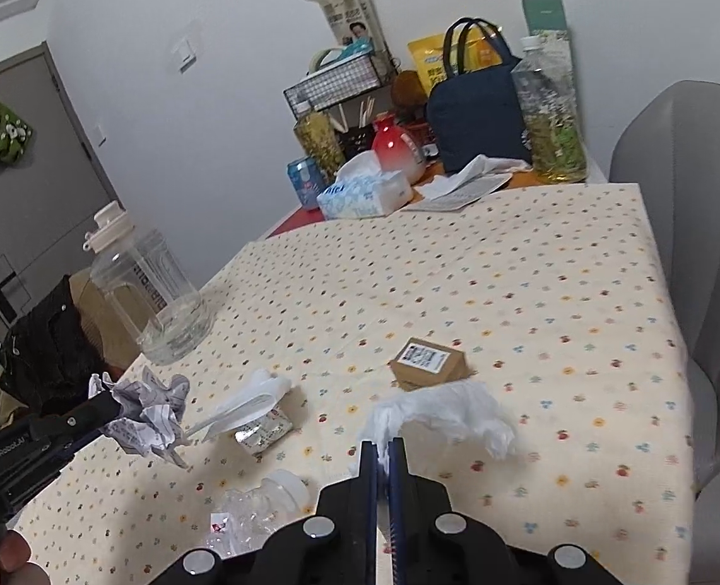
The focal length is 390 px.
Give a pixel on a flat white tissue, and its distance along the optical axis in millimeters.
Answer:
(250, 400), 265 millimeters

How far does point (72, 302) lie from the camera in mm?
659

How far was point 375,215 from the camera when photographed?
1.999 feet

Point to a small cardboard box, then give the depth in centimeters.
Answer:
[431,362], 25.8 centimeters

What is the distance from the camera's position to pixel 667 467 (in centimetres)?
15.0

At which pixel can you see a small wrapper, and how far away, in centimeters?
(264, 432), 27.1 centimeters

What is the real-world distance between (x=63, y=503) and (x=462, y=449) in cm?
45.9

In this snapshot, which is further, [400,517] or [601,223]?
[601,223]

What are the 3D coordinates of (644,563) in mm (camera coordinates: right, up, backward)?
(141, -127, -115)

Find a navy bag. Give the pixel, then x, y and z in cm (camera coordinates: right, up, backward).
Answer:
(481, 106), at (19.4, 31.7, -57.3)

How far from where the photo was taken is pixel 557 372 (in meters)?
0.242

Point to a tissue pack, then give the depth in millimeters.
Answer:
[365, 195], 598 millimeters

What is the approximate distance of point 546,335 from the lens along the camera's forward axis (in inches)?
10.87

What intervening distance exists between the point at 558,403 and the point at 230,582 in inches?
8.89

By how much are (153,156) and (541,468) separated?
1.675m

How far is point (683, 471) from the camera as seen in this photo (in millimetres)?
144

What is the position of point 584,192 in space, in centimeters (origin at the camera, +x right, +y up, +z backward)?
(29.7, 14.6, -44.9)

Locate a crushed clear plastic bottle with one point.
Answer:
(257, 507)

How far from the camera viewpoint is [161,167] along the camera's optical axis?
4.572 feet

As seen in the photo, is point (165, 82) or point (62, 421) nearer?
point (62, 421)

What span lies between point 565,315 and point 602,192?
0.264m

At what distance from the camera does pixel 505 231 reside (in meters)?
0.434

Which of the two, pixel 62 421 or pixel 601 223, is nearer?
pixel 62 421
